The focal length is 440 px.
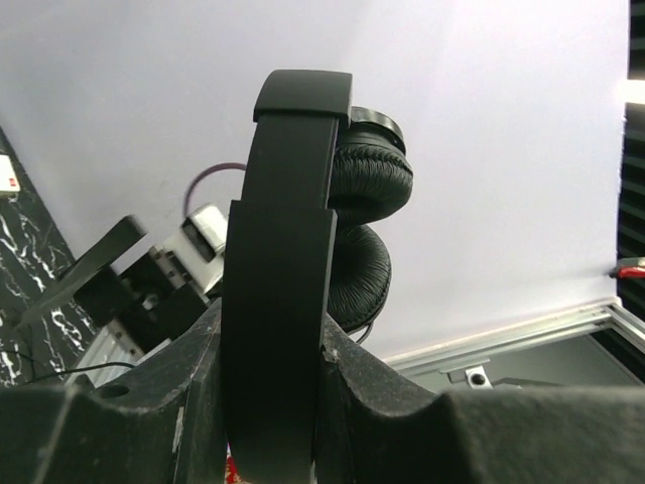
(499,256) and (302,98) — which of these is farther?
(499,256)

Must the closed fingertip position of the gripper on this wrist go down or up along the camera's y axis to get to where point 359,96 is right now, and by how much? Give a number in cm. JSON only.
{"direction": "up", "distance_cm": 24.7}

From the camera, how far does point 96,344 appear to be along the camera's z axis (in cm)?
72.0

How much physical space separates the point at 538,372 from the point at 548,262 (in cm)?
273.7

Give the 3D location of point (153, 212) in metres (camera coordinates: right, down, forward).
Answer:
(-0.302, -0.053, 0.752)

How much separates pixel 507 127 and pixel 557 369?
9.883 feet

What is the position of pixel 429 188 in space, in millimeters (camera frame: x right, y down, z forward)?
(181, -92, 770)

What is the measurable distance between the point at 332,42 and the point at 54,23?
428 mm

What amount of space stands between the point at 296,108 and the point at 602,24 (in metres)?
0.743

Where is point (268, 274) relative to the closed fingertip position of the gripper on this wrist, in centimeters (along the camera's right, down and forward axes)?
(0.4, -1.1, -3.4)

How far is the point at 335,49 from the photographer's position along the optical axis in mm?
677

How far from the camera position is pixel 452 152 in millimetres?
746

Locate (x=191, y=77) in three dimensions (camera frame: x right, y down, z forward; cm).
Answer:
(-20.8, -26.2, 67.5)

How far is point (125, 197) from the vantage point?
2.414 feet

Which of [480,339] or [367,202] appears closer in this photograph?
[367,202]

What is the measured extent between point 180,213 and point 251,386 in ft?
2.250

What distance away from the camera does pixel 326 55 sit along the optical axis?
0.680 m

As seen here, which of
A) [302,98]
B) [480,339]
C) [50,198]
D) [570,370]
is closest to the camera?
[302,98]

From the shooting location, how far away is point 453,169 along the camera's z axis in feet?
2.491

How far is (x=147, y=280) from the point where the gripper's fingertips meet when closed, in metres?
0.278

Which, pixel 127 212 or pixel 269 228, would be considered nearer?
pixel 269 228

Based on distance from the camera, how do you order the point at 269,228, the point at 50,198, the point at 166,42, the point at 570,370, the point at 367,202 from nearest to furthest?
the point at 269,228, the point at 367,202, the point at 166,42, the point at 50,198, the point at 570,370

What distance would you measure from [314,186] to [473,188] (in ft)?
2.325

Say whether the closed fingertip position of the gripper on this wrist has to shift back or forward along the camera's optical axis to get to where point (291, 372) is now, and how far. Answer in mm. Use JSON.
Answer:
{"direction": "back", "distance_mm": 31}

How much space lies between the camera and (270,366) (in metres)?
0.118

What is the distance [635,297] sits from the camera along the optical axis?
9.271 feet

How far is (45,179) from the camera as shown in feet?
2.305
